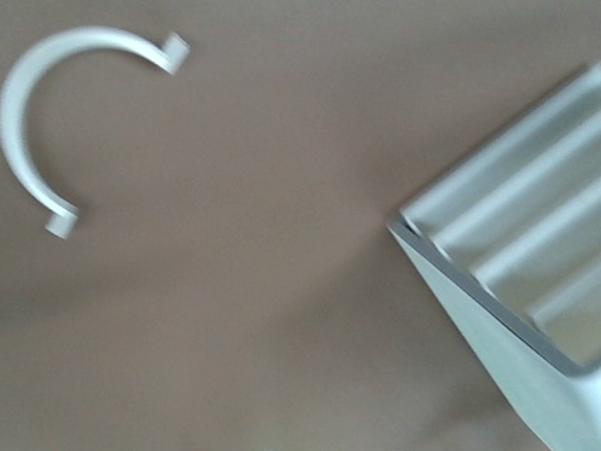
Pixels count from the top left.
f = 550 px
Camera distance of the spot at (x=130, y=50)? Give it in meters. About 0.441 m.
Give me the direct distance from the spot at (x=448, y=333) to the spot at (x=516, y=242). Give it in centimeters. Roughly 23.9 cm.
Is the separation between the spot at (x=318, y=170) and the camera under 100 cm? Yes
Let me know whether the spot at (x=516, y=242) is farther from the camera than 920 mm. No
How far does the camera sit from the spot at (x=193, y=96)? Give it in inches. Close to 18.9 in.
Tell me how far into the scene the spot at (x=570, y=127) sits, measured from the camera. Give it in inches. It's about 22.4 in away.
